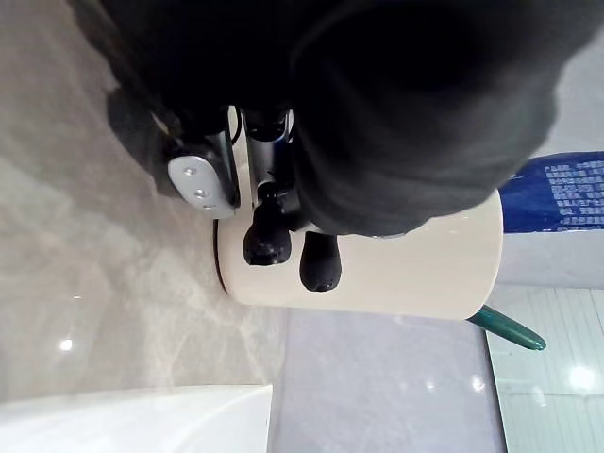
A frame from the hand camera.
**From where the camera stands, is the point at (149, 176) or the point at (189, 113) closer?**
point at (189, 113)

**From where the camera stands, is the point at (35, 247) or the point at (181, 156) closer?**
point at (35, 247)

**From where the camera stands, is the point at (218, 220) or the point at (60, 439) closer?**
point at (60, 439)

**From the camera's point of view, is the point at (343, 430) more than 71 centimetres away?**
no

